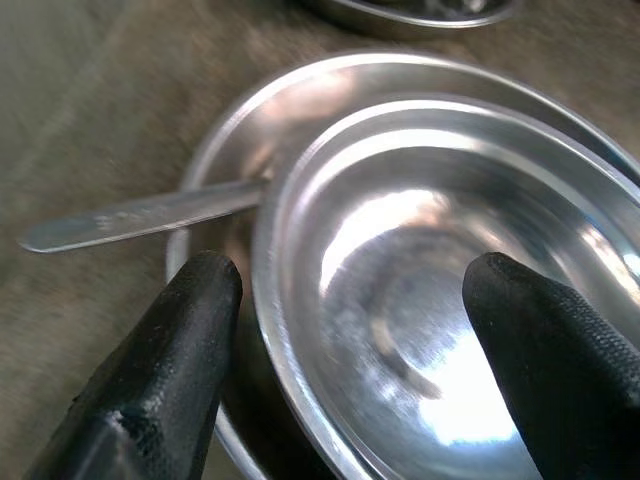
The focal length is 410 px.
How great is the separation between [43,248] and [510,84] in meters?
0.183

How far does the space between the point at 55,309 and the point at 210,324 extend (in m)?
0.080

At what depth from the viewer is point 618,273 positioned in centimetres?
15.5

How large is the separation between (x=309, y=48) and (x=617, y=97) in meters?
0.201

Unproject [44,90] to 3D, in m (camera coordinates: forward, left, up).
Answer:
(0.165, 0.114, 0.059)

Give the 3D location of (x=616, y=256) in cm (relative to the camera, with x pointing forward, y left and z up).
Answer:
(15.6, -11.4, -0.8)

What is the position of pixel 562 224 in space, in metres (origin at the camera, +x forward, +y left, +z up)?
(0.162, -0.097, 0.004)

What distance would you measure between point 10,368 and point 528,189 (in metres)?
0.186

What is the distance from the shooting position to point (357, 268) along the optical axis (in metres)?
0.153

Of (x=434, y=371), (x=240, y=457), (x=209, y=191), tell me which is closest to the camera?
(x=240, y=457)

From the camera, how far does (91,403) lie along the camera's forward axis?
55 millimetres

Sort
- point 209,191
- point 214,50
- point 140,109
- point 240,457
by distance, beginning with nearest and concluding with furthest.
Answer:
point 240,457
point 209,191
point 140,109
point 214,50

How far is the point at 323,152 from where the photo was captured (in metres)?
0.126

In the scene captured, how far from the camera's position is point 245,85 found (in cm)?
19.1

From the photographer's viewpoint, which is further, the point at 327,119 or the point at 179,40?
the point at 179,40

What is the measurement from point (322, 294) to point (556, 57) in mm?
241

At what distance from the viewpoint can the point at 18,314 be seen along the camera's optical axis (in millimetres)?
121

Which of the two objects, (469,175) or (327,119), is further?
(469,175)

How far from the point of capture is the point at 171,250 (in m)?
0.110

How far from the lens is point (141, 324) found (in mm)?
70

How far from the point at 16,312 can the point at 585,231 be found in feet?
0.664

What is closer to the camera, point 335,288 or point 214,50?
point 335,288

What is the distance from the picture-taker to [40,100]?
0.162m
